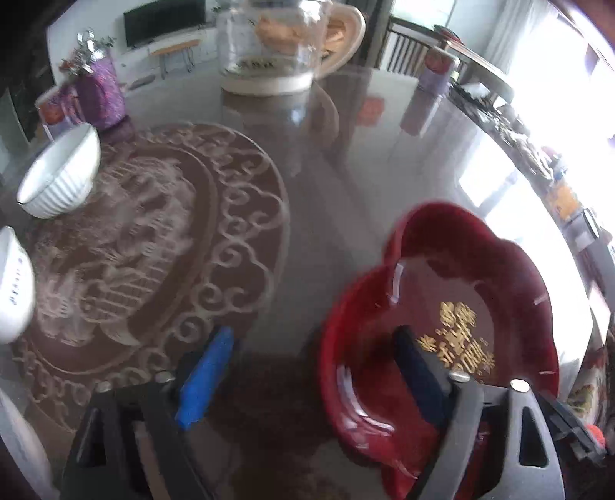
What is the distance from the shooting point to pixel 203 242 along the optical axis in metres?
0.154

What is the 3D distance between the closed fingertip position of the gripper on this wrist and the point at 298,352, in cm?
1.8

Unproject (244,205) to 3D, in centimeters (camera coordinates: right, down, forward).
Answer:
(-5.1, -4.5, 17.3)

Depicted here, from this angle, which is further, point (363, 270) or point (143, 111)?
point (143, 111)

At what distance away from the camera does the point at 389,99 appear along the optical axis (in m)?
0.314

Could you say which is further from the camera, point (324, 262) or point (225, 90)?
point (225, 90)

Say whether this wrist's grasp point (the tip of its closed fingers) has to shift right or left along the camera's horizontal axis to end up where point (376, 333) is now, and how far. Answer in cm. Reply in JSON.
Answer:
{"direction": "right", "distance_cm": 3.6}

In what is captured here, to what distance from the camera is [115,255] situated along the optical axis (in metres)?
0.138

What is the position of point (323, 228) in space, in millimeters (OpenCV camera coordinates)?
(9, -26, 173)

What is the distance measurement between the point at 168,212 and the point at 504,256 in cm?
26.0

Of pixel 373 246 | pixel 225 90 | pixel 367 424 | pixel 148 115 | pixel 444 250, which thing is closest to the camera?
pixel 367 424

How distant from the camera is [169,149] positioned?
0.641 feet

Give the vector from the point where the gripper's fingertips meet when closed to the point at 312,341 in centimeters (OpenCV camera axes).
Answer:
(0.1, 1.1, 0.5)

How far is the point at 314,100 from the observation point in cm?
27.0

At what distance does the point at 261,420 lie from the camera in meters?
0.111

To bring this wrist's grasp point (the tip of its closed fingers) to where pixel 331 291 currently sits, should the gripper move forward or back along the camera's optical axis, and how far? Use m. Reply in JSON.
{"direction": "forward", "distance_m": 0.021}

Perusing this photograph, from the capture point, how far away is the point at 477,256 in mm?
143

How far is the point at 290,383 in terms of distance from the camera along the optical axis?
12.3cm

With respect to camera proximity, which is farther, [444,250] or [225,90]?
[225,90]

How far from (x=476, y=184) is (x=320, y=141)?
0.208 metres

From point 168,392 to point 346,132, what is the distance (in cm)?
27.7

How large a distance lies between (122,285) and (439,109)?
1.822 feet

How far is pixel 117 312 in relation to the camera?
0.398ft

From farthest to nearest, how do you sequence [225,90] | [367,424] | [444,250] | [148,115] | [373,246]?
[225,90], [148,115], [373,246], [444,250], [367,424]

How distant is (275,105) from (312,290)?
0.247 m

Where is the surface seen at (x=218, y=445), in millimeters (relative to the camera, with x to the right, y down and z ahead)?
(-53, 104, 98)

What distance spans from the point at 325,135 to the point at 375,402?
0.246m
